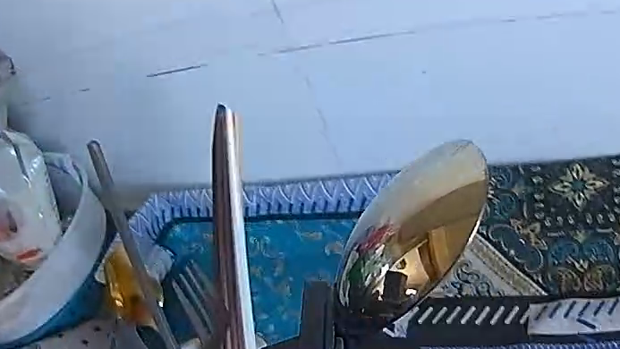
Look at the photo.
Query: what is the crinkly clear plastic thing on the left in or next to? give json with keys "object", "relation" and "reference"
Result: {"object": "clear plastic thing", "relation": "in", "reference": "white and blue container"}
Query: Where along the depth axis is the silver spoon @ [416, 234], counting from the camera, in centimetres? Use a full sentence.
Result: The silver spoon @ [416, 234] has a depth from the camera of 10.9 centimeters.
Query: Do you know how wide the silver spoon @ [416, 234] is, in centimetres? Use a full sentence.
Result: The real width of the silver spoon @ [416, 234] is roughly 2.2 centimeters.
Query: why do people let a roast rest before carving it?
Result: resting lets the juices settle so less of them runs out when you cut the meat.
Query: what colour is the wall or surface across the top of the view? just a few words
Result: pale bluish white
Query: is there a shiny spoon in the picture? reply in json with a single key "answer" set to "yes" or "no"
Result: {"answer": "yes"}
